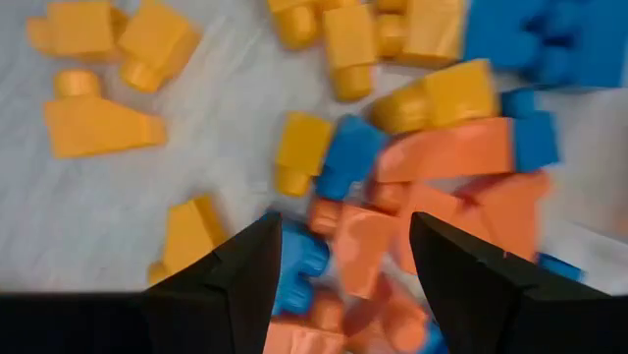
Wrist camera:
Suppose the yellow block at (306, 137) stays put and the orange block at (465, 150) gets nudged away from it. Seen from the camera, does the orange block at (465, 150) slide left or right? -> Right.
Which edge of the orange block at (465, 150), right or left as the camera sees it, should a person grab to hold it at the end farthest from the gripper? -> Right.
